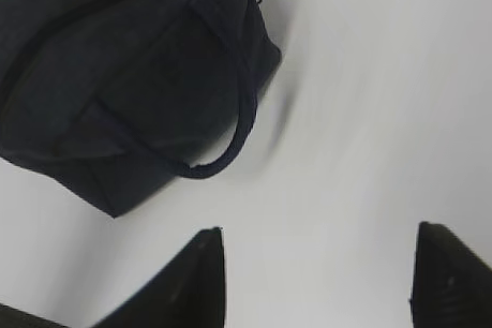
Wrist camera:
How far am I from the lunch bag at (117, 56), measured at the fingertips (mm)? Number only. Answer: 297
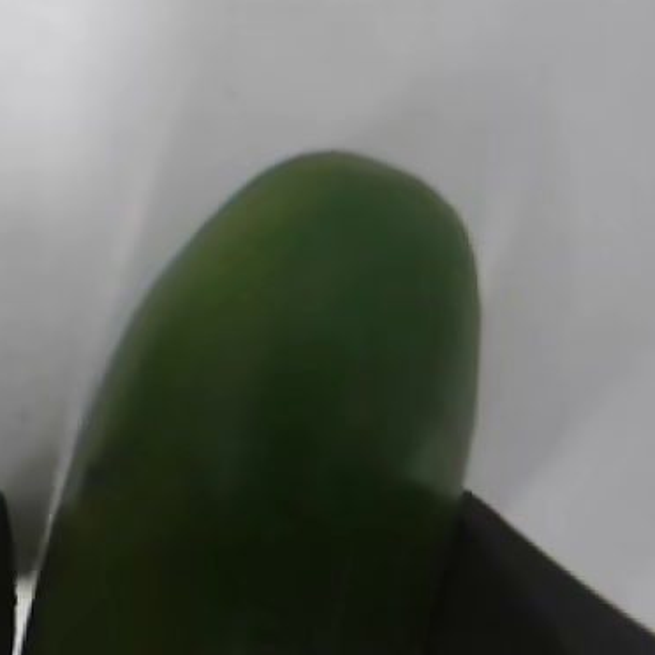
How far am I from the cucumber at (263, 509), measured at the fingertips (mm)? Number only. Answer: 28
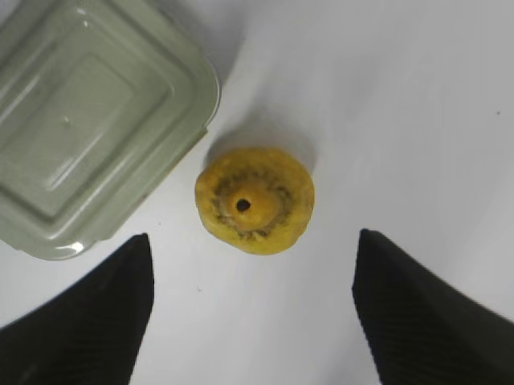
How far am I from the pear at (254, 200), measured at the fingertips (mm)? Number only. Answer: 71
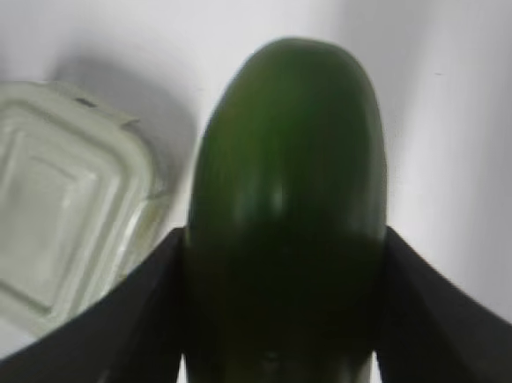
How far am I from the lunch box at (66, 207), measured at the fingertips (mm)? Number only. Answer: 162
